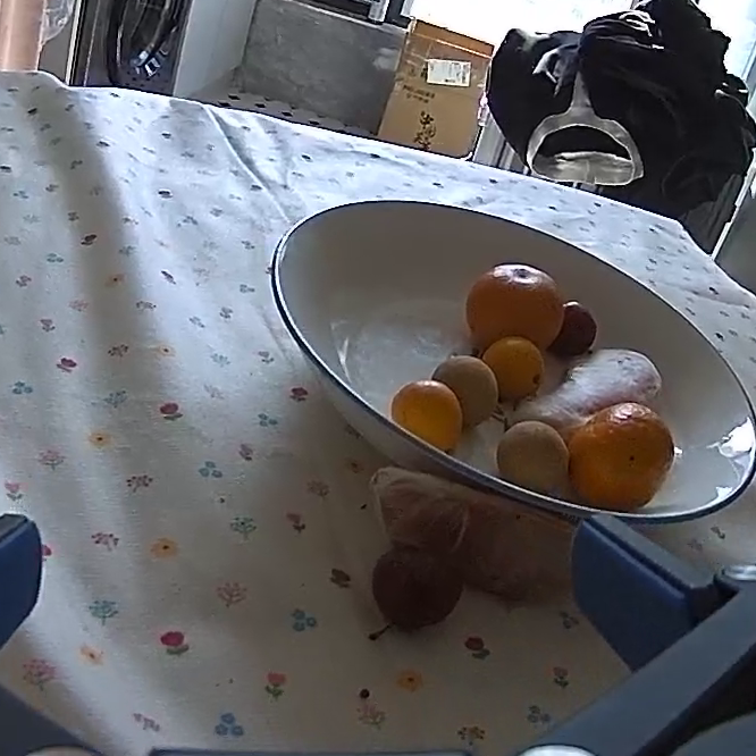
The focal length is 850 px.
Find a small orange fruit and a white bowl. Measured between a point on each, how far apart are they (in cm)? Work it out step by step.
Small orange fruit: pixel (518, 300), depth ≈ 35.0 cm
White bowl: pixel (372, 279), depth ≈ 36.6 cm
Offset across the image ≈ 6.1 cm
Depth offset = 36.6 - 35.0 = 1.6 cm
Total distance = sqrt(offset across the image^2 + depth offset^2) = sqrt(6.1^2 + 1.6^2) = 6.3 cm
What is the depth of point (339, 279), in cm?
35.2
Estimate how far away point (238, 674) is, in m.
0.210
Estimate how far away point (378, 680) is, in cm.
21.8
